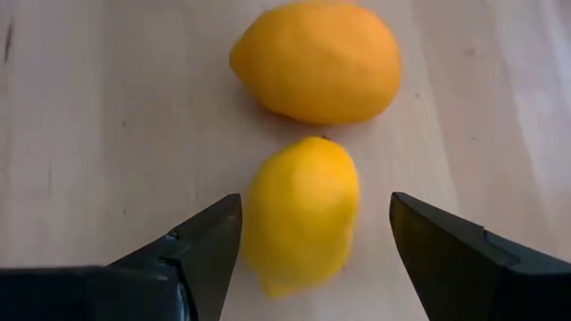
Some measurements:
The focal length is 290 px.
Say which is nearer to the lens: the lemon at column 301, row 215 or the surface at column 177, row 63.
a) the surface at column 177, row 63
b) the lemon at column 301, row 215

b

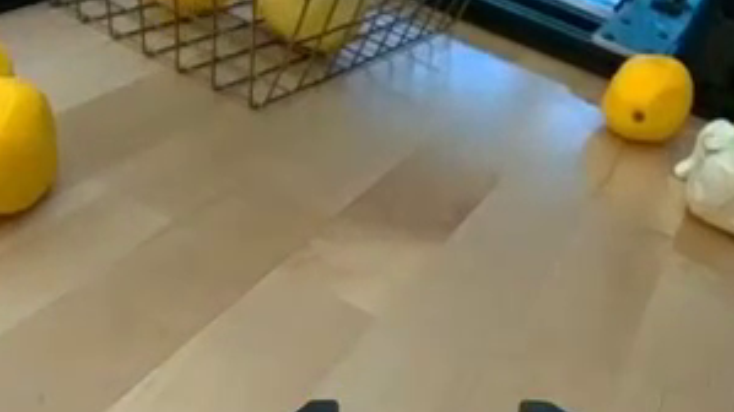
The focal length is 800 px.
Say which is nearer to the lens: the surface at column 234, row 337 or the surface at column 342, row 190.
a) the surface at column 342, row 190
b) the surface at column 234, row 337

b

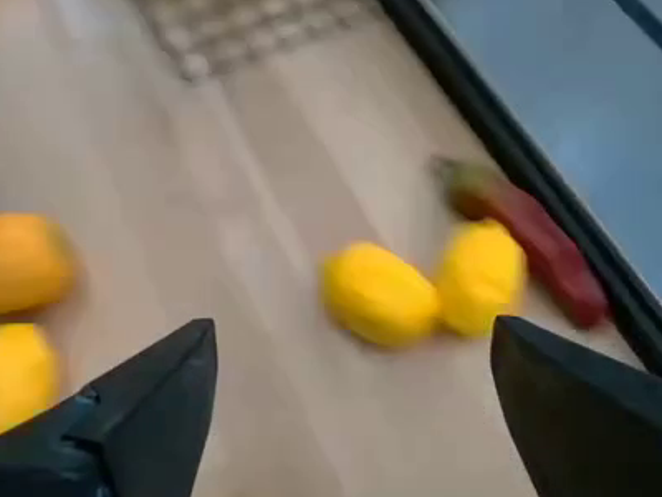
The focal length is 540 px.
Say which is nearer to the lens: the surface at column 474, row 221 or the surface at column 358, row 27.
a) the surface at column 358, row 27
b) the surface at column 474, row 221

b

